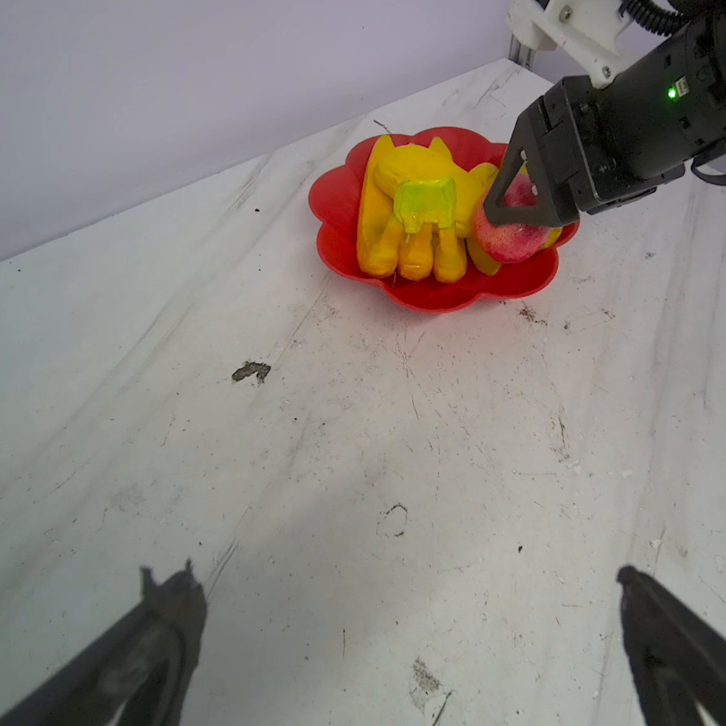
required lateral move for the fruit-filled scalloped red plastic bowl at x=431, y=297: right
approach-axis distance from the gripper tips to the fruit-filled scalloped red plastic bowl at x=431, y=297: 0.28m
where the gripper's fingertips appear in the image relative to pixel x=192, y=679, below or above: above
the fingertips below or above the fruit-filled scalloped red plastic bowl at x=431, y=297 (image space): below
